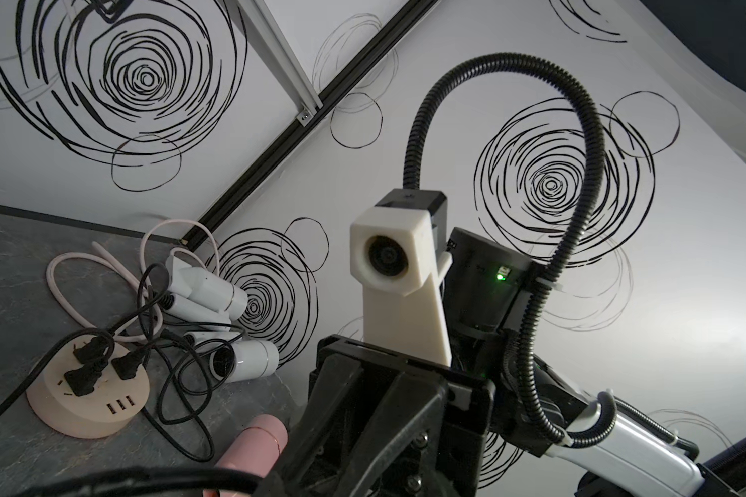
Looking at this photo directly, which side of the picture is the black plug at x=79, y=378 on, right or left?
left
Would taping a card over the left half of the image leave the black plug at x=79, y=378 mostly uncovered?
no
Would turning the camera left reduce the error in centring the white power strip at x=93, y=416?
yes
